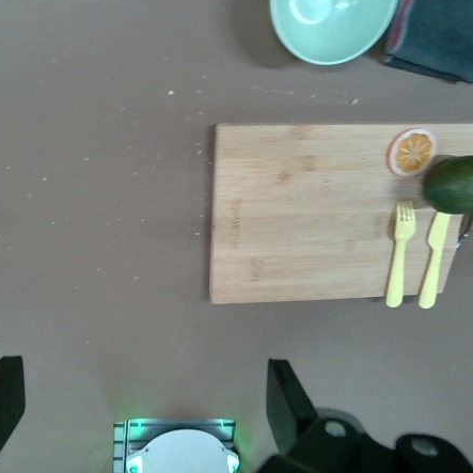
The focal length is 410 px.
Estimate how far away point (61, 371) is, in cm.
60.3
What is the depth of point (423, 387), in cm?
66.4
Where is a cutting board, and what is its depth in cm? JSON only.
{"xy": [308, 194], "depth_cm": 49.8}
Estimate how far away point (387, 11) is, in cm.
39.2
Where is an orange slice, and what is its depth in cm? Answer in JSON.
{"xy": [412, 152], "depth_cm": 48.3}
